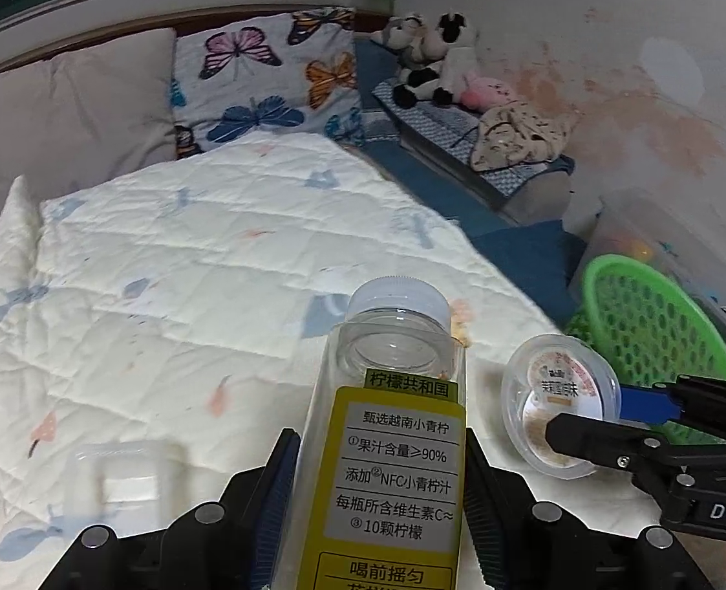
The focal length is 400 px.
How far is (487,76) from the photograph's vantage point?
115.4 centimetres

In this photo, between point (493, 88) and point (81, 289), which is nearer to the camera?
point (81, 289)

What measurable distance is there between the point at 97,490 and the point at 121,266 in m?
0.189

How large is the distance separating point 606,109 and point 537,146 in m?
0.259

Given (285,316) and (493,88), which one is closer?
(285,316)

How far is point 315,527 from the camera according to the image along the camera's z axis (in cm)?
7.5

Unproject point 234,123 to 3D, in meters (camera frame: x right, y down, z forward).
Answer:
(-0.336, -0.456, 0.943)

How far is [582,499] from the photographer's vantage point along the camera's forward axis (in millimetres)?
198

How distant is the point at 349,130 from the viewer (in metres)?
1.164

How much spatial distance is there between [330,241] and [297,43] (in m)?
0.908

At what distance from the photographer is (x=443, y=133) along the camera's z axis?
1.128 m

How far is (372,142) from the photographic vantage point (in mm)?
1297

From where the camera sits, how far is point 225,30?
0.840m

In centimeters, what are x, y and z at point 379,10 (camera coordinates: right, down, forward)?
(6.3, -127.9, 144.4)

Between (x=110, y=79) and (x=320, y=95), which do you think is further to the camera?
(x=320, y=95)

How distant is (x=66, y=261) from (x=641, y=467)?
16.59 inches

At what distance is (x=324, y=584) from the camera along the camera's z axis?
6.6cm
